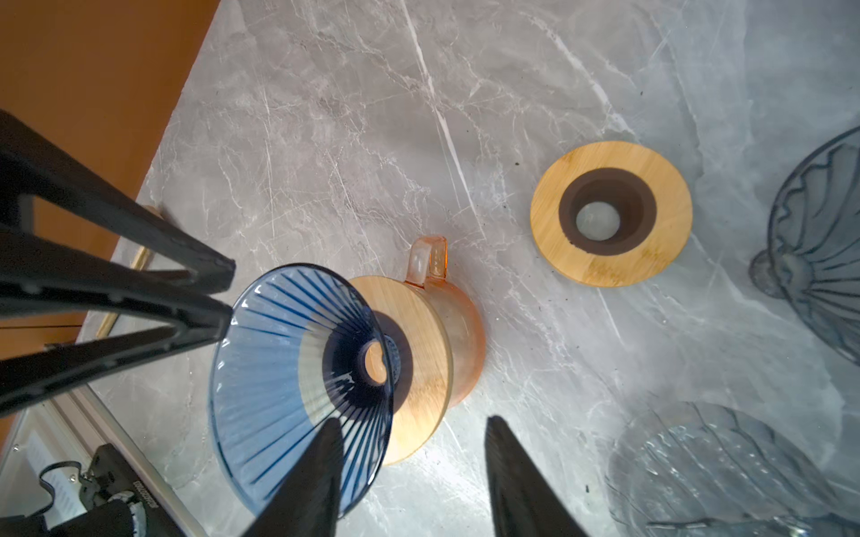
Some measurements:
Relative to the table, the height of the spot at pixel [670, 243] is 2.7 centimetres.
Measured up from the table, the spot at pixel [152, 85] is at 2.5 centimetres.
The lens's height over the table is 26.3 centimetres.
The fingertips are 16.8 centimetres off the table.
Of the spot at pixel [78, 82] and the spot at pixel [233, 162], the spot at pixel [233, 162] is lower.
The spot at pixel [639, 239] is 2.7 centimetres above the table.
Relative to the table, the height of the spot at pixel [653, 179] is 2.7 centimetres.
